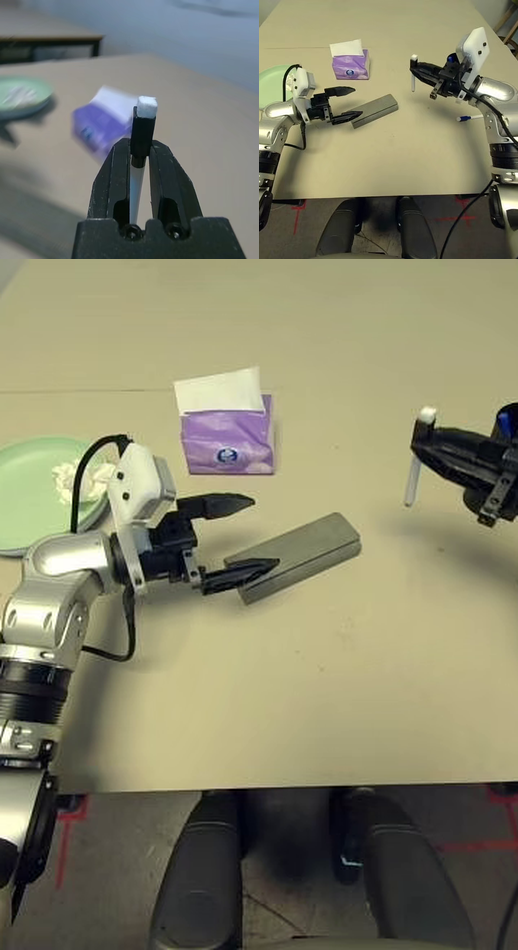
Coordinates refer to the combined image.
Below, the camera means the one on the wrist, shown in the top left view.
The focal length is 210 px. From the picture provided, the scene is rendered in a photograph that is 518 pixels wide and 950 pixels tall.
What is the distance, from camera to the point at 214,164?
17.25 inches

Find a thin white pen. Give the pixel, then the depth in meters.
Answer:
(144, 111), 0.111 meters

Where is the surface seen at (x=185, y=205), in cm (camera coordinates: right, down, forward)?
(2.0, 2.8, 7.8)

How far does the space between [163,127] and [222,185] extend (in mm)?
192

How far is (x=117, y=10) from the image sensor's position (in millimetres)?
1791

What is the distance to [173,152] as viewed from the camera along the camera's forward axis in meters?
0.445

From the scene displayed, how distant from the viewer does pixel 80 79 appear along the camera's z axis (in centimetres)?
69.6

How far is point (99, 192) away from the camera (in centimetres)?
8.5

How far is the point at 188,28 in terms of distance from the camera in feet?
4.729

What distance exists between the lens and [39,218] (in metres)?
0.235

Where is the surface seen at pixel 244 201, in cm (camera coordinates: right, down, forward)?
(19.0, 12.0, 36.4)

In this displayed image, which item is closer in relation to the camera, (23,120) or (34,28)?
(23,120)

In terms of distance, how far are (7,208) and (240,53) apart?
1.422 m

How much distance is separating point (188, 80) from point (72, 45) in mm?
813

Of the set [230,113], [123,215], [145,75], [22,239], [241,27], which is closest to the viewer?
[123,215]

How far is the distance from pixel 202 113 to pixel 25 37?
3.247 feet

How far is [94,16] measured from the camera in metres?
1.983

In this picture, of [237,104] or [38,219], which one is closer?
[38,219]
